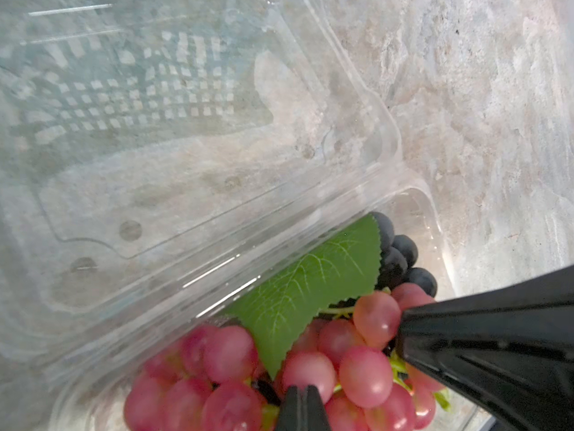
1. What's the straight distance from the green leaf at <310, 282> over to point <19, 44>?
Around 145 millimeters.
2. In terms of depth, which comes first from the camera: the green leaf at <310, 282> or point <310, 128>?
The green leaf at <310, 282>.
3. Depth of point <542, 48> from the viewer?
Around 343 millimeters.
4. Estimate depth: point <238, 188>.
Around 164 millimeters.
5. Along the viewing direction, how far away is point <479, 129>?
Around 272 millimeters.
